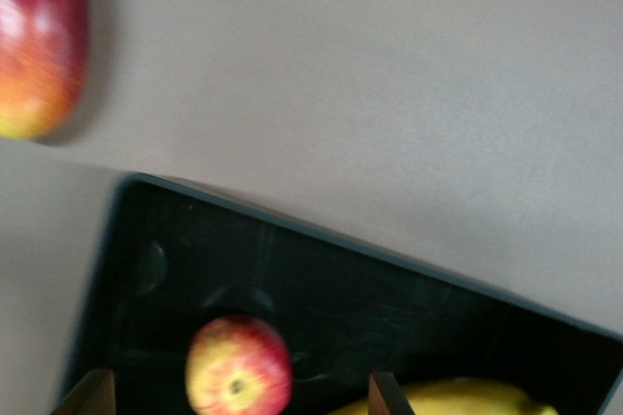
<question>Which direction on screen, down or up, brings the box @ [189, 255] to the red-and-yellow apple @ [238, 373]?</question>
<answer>down</answer>
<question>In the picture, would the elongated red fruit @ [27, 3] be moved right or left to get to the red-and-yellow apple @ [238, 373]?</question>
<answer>right</answer>
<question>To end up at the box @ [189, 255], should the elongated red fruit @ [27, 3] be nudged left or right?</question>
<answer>right</answer>
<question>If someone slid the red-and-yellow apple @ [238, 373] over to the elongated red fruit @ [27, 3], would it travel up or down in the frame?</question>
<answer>up</answer>
